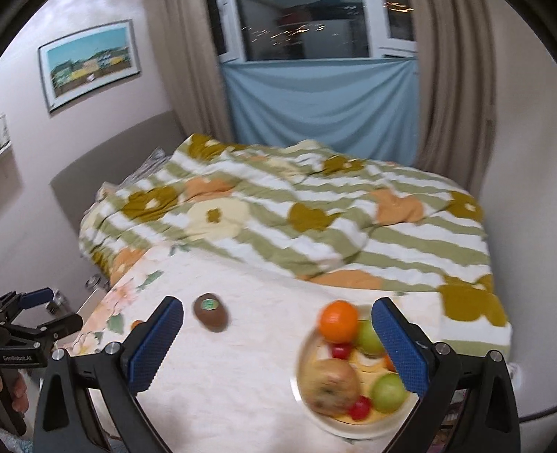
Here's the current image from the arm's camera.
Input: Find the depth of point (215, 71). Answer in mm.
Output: about 1184 millimetres
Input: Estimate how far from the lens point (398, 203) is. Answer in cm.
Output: about 78.0 centimetres
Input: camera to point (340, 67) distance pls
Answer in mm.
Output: about 1075 millimetres
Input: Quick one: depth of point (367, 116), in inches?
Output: about 47.7 inches
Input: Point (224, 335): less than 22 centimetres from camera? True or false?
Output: false
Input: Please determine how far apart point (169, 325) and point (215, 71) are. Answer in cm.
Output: about 157.1 centimetres
